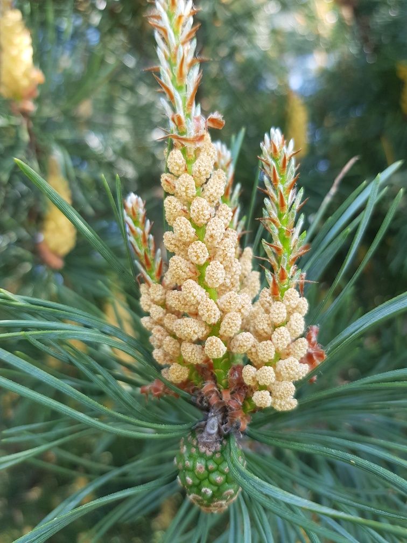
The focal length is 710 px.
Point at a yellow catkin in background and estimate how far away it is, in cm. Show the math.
Position in the image: (57, 219)
Edge pixels: (54, 155), (61, 257)
Apparent size = √((61 − 54)² + (257 − 155)²) = 102 px
Physical size ≈ 4.2 cm
Depth = focal length × physical size ÷ apparent size = 710 × 4.2 ÷ 102 = 29.2 cm
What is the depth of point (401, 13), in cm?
31.2
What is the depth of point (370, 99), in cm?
33.3
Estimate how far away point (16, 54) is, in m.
0.269
